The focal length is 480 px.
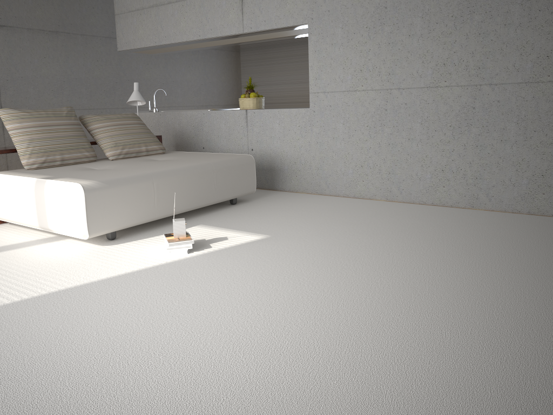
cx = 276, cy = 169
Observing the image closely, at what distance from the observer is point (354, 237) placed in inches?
149

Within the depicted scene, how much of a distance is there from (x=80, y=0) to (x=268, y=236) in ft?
19.7

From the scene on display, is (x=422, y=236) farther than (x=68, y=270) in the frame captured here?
Yes

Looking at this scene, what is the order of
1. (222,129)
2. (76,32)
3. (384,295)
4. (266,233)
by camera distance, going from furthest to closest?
(76,32), (222,129), (266,233), (384,295)

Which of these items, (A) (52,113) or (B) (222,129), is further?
(B) (222,129)

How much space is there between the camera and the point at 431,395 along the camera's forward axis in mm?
1734

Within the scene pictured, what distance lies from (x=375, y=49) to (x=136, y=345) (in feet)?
12.7

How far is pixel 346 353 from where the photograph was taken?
2050 mm

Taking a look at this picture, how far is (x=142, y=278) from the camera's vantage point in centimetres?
304

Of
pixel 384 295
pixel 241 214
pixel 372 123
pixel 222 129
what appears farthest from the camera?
pixel 222 129

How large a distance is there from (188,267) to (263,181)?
294 centimetres

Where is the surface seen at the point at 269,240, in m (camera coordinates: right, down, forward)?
(-0.05, 0.57, 3.78)

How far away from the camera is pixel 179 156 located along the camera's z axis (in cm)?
536

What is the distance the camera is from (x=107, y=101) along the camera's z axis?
832cm

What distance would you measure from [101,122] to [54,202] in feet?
5.77

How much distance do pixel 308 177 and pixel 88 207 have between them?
2.73 metres

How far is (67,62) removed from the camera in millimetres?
7676

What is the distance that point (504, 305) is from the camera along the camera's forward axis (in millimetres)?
2465

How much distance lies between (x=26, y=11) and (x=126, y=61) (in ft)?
6.07

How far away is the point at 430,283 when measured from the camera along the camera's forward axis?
9.14ft

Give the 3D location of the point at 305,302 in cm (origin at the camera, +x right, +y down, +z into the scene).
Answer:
(16, 72, 258)

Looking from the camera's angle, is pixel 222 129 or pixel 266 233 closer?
pixel 266 233

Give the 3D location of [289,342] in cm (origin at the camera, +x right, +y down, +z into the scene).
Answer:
(6, 78, 215)
